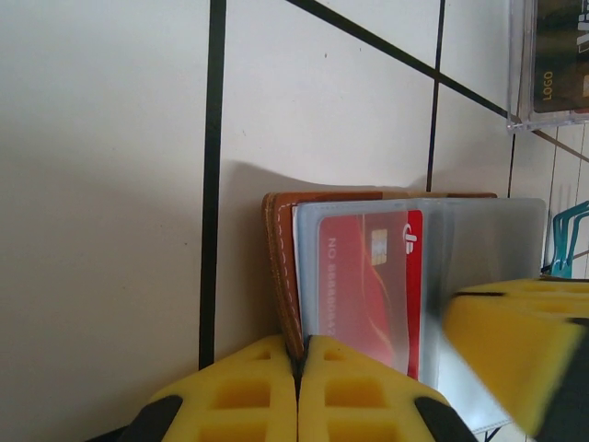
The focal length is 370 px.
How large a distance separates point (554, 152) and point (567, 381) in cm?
24.6

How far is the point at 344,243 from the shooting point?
9.4 centimetres

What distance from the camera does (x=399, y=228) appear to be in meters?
0.108

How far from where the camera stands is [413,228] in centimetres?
11.2

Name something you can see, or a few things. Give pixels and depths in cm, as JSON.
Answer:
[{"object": "card holder", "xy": [281, 266], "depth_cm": 8.4}]

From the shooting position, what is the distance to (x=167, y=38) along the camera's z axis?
2.83 inches

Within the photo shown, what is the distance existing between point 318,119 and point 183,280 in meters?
0.057

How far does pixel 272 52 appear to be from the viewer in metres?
0.090

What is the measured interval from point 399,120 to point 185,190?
86 millimetres

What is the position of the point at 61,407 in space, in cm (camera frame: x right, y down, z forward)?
(-4.2, 3.3, 6.5)

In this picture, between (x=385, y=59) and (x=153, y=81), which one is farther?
(x=385, y=59)

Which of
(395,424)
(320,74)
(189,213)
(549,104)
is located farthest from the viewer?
(549,104)

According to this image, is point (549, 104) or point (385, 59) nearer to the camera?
point (385, 59)

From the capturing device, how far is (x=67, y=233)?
6.3cm

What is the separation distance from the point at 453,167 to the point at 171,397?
0.483 ft

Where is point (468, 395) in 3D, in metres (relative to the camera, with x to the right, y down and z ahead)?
(0.068, 0.067, 0.139)

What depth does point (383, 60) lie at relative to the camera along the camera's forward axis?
12.0 centimetres

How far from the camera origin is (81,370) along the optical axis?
0.219 feet
